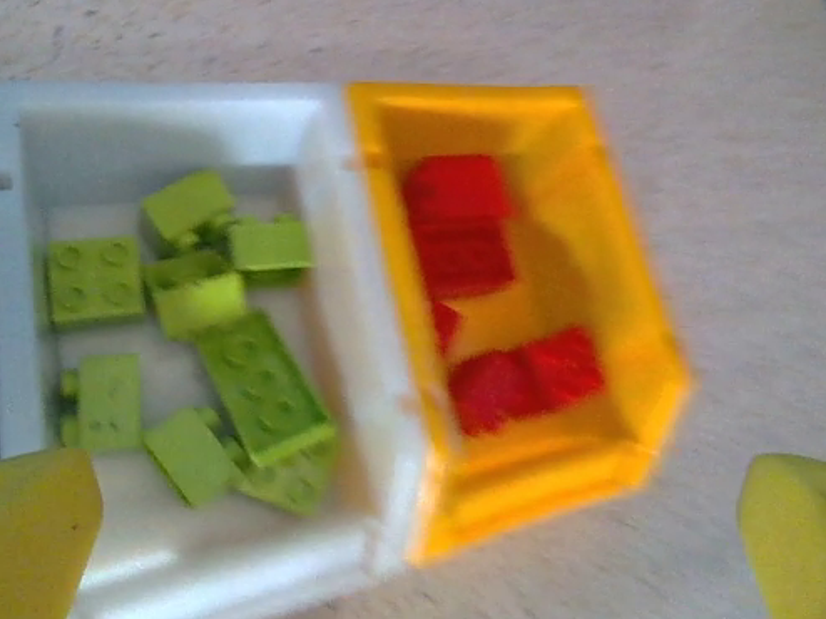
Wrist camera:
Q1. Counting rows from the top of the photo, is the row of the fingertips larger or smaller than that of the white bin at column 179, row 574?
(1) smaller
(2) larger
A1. 1

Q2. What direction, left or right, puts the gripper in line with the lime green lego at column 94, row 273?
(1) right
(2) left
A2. 2

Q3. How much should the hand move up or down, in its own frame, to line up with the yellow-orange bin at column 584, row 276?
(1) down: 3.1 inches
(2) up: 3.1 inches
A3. 1

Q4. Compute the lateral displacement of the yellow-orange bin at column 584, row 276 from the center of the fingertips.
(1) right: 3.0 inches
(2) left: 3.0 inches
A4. 1

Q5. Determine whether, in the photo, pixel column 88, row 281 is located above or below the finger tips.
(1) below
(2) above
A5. 2

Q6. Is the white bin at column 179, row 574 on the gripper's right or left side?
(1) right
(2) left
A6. 2

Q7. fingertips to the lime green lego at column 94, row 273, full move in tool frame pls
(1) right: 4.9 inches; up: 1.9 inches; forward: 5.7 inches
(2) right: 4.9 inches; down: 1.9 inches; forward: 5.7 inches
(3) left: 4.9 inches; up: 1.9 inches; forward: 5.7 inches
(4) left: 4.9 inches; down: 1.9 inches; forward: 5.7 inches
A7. 4

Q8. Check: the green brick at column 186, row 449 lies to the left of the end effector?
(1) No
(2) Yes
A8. 2

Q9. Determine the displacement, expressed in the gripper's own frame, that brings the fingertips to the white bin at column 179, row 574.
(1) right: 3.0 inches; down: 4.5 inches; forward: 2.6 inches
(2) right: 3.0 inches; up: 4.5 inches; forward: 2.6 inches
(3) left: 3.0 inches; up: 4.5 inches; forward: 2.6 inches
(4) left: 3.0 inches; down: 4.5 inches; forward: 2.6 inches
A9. 4

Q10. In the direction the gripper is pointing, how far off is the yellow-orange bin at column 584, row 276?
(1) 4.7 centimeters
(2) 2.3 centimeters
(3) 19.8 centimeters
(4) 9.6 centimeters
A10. 3

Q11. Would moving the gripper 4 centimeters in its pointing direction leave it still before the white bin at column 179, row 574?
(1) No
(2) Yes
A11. 2

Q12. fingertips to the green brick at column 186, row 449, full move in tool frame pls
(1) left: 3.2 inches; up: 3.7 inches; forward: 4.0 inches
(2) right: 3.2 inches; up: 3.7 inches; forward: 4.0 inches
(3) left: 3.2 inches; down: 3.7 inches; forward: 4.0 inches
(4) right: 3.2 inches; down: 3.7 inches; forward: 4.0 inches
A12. 3

